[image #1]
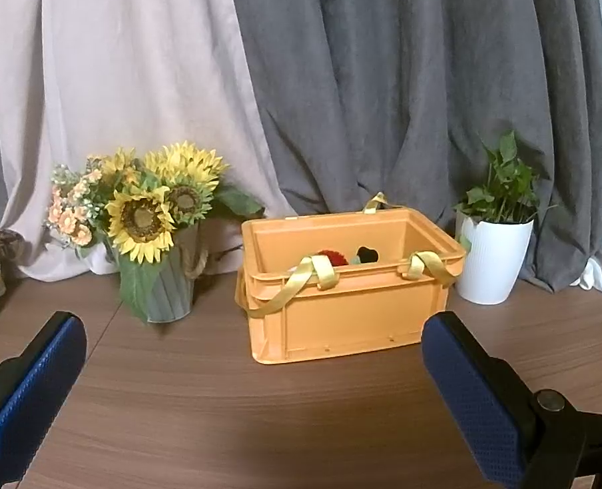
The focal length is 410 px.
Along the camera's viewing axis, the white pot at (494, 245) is five hundred ninety-six millimetres out.
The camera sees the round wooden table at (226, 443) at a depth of four hundred fourteen millimetres.
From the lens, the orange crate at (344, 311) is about five hundred twenty-eight millimetres away.
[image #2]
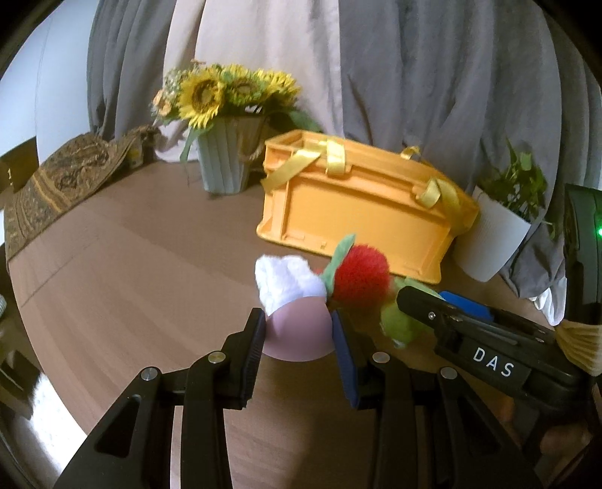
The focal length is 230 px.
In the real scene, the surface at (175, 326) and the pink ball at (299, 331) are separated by one hundred fifty-seven millimetres, point to point.
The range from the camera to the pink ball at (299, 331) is one hundred fourteen millimetres.
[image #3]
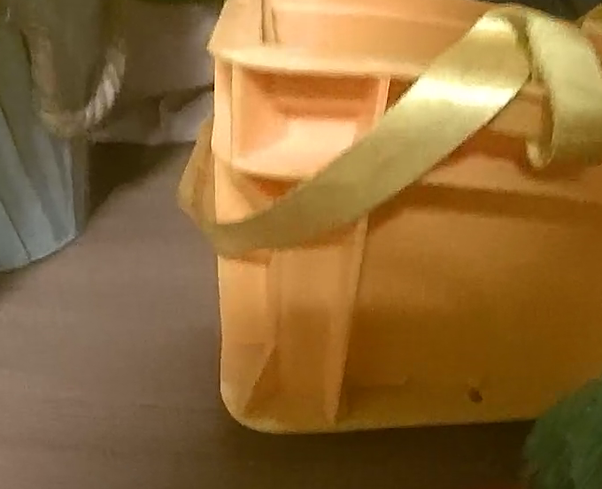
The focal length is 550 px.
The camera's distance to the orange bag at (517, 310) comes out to one hundred eighty-three millimetres.
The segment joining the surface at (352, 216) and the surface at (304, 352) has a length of sixty-two millimetres.
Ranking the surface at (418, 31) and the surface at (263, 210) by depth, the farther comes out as the surface at (418, 31).
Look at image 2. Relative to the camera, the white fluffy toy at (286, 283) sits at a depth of two hundred sixteen millimetres.
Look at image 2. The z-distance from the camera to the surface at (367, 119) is four hundred thirty-seven millimetres.
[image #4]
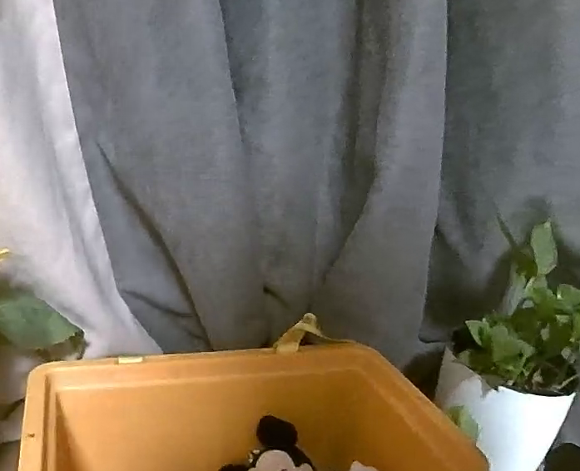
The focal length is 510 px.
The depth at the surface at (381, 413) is three hundred ninety-four millimetres.
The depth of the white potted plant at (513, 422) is three hundred eighty-six millimetres.
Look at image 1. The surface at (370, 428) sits four hundred thirty-five millimetres from the camera.
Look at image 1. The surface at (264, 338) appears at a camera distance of five hundred thirty millimetres.
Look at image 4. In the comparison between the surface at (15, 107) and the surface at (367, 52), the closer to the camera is the surface at (15, 107).
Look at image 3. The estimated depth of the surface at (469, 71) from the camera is one hundred nineteen millimetres.
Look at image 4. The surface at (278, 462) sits three hundred eighty-one millimetres from the camera.
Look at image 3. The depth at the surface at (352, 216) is one hundred thirty-nine millimetres.
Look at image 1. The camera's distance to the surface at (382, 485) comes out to three hundred sixty-one millimetres.
